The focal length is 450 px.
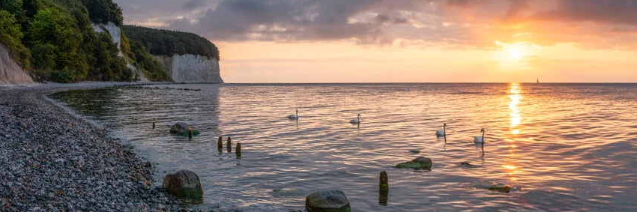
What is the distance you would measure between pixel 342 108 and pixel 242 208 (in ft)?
131

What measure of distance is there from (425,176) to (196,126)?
1899 cm

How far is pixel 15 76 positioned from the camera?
62.5 m

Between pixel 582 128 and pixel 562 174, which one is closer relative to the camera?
pixel 562 174

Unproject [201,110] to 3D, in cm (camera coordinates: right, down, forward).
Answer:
(-1166, 44, 4487)

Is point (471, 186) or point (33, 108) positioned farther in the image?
point (33, 108)

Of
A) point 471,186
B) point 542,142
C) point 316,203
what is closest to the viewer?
point 316,203

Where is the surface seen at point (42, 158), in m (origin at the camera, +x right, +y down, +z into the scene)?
(-7.97, 1.51, 13.20)

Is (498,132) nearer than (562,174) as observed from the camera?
No

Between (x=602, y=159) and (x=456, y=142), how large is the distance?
22.4ft

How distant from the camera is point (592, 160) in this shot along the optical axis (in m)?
18.2

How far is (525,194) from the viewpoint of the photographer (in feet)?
42.6

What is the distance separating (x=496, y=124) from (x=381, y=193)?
23334 millimetres

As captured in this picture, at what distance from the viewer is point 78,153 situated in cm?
1525

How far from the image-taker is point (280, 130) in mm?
28732

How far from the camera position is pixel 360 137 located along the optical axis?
25.6 meters

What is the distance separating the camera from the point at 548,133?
27.7 metres

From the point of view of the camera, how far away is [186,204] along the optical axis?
11723mm

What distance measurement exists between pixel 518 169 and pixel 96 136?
60.1 feet

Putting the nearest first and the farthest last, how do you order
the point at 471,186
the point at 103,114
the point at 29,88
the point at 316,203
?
the point at 316,203 → the point at 471,186 → the point at 103,114 → the point at 29,88

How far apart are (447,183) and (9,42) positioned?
70381 millimetres

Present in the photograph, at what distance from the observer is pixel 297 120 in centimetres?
3528

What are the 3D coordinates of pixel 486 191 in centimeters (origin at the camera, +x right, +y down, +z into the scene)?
(509, 258, 1328)
